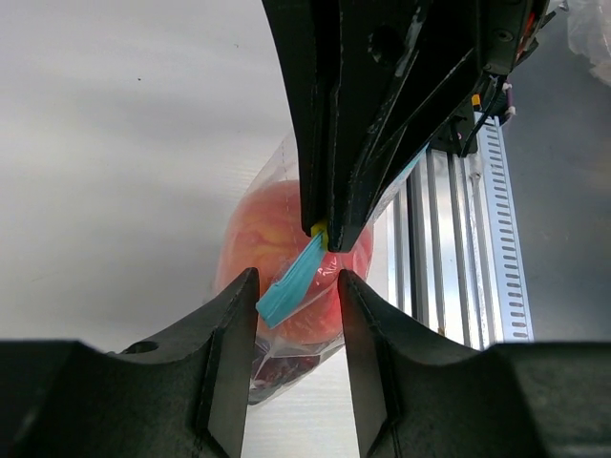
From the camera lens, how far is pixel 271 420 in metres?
0.313

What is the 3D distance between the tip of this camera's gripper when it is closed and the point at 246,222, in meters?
0.043

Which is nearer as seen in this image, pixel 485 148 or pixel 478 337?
pixel 478 337

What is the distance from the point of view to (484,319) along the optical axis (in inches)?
15.66

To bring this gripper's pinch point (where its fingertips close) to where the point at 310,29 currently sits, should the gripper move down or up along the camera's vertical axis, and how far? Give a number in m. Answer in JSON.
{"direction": "up", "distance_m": 0.068}

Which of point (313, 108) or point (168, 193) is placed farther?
point (168, 193)

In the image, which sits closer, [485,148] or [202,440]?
[202,440]

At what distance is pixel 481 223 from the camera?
1.440 feet

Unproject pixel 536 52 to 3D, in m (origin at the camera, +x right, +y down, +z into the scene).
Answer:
(0.361, -0.283, 0.579)

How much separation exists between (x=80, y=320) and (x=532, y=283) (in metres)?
0.465

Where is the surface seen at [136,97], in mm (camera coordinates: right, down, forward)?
(-175, -139, 381)

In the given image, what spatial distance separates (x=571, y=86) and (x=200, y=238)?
0.603 m

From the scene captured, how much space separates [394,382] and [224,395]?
0.128 ft

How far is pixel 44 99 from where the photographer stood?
1.165ft

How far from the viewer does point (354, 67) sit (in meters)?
0.088

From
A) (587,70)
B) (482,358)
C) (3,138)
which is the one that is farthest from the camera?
(587,70)

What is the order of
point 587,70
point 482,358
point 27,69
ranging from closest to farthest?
point 482,358 < point 27,69 < point 587,70

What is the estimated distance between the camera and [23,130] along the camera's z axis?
340mm

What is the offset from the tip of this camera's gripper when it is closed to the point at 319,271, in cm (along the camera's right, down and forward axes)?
(0.7, -0.4, -0.6)

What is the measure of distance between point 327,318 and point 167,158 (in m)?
0.280

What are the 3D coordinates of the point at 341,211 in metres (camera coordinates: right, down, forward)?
(0.011, -0.007, 0.125)

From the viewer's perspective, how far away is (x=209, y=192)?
0.367 meters

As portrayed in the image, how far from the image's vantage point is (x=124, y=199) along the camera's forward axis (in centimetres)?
34.3

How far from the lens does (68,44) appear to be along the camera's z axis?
0.381 metres

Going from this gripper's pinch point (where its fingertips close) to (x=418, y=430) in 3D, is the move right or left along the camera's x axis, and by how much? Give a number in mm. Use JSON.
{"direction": "right", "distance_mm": 20}

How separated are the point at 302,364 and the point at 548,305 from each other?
37.9 cm

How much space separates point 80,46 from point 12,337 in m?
0.293
